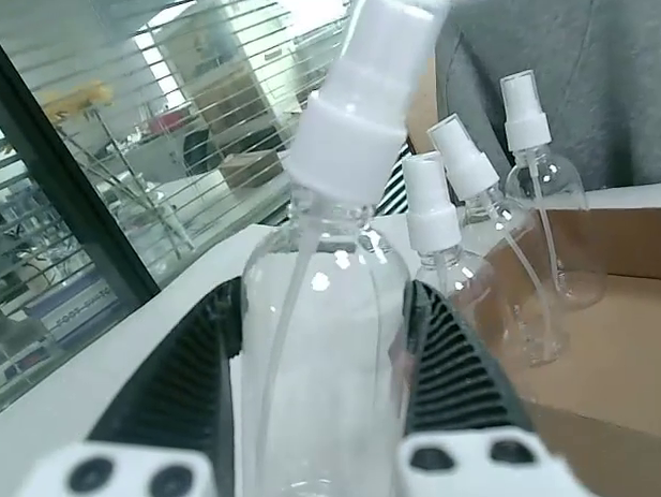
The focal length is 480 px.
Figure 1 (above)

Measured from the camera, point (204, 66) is 103.2cm away.
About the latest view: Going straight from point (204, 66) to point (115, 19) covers 18.4cm.
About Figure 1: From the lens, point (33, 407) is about 61.0cm away.
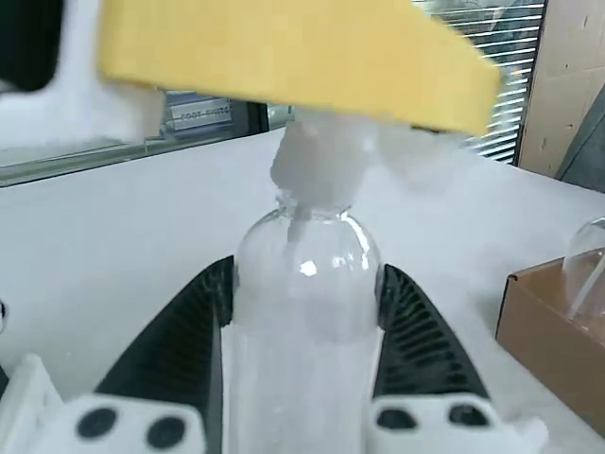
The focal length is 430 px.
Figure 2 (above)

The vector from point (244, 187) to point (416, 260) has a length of 25.0cm.
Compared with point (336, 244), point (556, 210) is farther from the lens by 34.9cm.
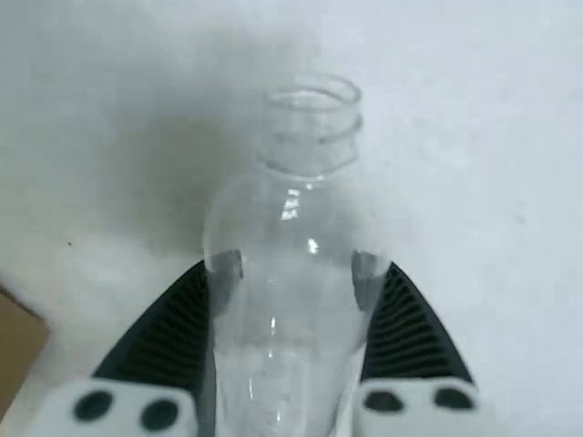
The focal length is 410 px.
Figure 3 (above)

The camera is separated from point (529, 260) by 14.2cm.
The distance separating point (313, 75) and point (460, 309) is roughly 10.4cm.
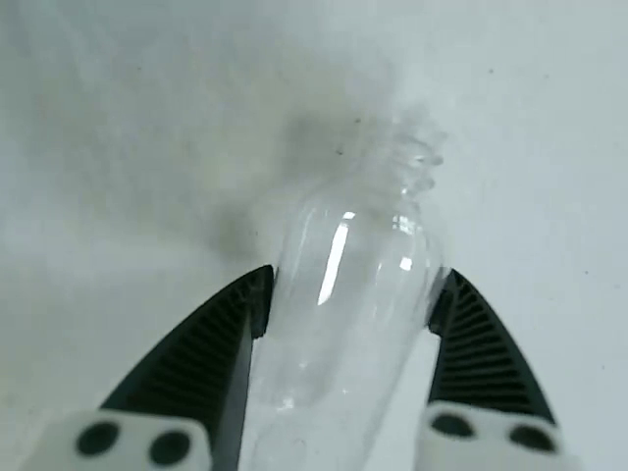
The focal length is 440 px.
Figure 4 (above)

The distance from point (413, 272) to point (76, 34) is 11.2cm.
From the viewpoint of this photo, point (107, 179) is 11.4cm away.
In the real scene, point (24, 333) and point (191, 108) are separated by 7.9cm, point to point.
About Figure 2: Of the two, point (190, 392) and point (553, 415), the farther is point (553, 415).
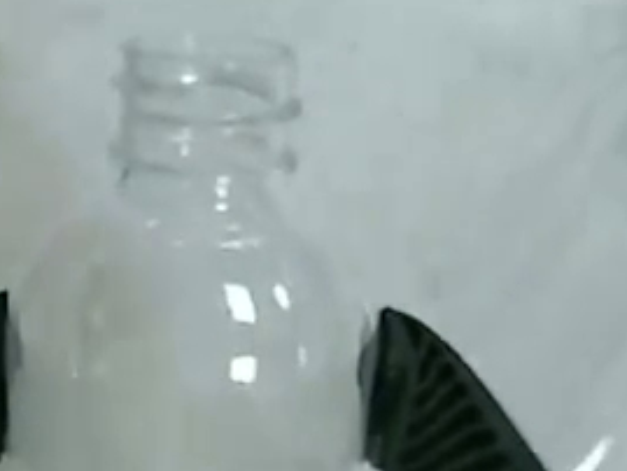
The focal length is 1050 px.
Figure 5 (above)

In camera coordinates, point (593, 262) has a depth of 20.3cm.
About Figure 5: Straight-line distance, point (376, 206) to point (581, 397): 5.0cm.
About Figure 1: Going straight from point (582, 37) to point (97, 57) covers 83.4cm.
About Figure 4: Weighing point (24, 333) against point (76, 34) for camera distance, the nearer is point (76, 34).
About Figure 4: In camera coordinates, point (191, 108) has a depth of 11.4cm.
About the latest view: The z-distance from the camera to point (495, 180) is 20.5cm.
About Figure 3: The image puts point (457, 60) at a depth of 10.4cm.
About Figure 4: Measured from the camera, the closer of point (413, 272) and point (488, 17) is point (488, 17).
